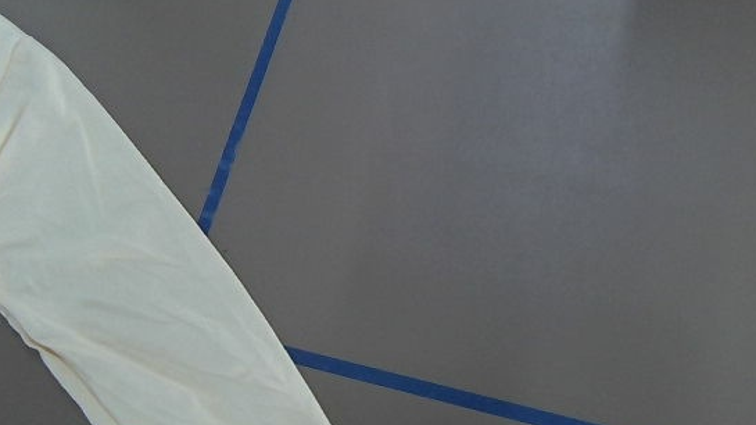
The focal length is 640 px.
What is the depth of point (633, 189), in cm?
42.2
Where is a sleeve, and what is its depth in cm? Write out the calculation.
Location: (83, 249)
Endpoints: (80, 406), (239, 282)
Size in pixels = √((239 − 80)² + (406 − 282)²) = 202 px
Actual size ≈ 12.9 cm
Distance = focal length × actual size / size in pixels = 640 × 12.9 / 202 = 40.9 cm
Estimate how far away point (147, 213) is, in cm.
44.5
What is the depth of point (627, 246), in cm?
41.3
